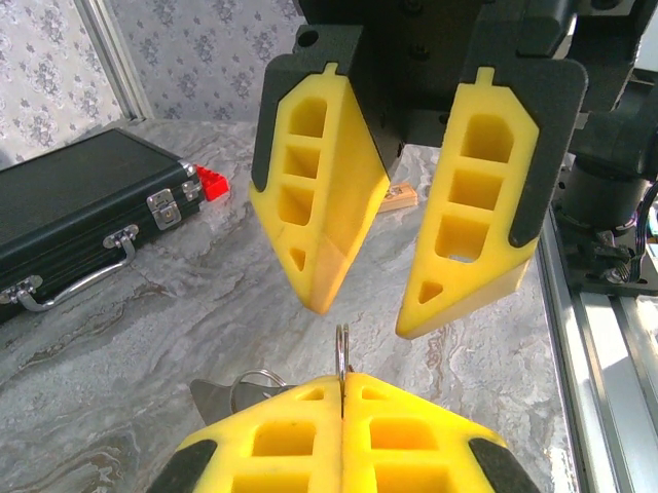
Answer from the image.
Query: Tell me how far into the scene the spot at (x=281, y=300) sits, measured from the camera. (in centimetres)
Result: 36.1 centimetres
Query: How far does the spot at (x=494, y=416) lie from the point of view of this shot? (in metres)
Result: 0.264 metres
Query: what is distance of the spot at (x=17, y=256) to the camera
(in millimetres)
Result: 345 millimetres
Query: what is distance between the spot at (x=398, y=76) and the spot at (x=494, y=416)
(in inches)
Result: 9.1 inches
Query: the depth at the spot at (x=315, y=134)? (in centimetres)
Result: 11.7 centimetres
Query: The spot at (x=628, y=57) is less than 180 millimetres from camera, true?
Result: yes
